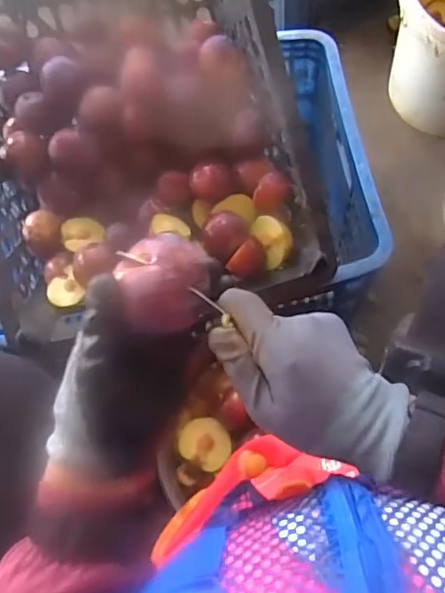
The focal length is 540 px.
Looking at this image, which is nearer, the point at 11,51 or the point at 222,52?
the point at 222,52

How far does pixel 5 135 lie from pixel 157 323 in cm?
45.3

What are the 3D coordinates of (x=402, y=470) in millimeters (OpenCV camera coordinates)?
(106, 100, 326)

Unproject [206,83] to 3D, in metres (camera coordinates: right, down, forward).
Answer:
(-0.019, -0.261, 0.637)

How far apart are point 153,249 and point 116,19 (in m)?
0.50

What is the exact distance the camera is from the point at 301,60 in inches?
30.41

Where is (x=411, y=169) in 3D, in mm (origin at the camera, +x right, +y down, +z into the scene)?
(363, -244, 991)

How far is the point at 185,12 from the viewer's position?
691 millimetres

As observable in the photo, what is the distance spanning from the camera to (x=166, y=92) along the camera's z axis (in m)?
0.64

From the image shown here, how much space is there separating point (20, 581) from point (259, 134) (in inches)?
18.80

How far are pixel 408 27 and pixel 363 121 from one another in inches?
9.49

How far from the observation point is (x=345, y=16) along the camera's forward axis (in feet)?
3.18

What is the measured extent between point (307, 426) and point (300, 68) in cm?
61.6

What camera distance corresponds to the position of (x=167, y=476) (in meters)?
0.60

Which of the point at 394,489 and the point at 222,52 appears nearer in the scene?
the point at 394,489

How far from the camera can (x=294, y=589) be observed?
0.27 meters

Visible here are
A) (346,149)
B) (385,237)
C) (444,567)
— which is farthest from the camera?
(346,149)

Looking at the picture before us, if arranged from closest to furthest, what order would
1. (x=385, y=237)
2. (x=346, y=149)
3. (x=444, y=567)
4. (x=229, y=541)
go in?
(x=444, y=567)
(x=229, y=541)
(x=385, y=237)
(x=346, y=149)

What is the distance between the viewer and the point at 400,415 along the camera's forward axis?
327 millimetres

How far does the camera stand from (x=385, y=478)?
33.0cm

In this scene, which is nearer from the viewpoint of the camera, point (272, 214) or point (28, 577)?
point (28, 577)

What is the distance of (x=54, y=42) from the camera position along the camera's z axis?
2.280 ft

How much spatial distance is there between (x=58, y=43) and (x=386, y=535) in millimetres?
681
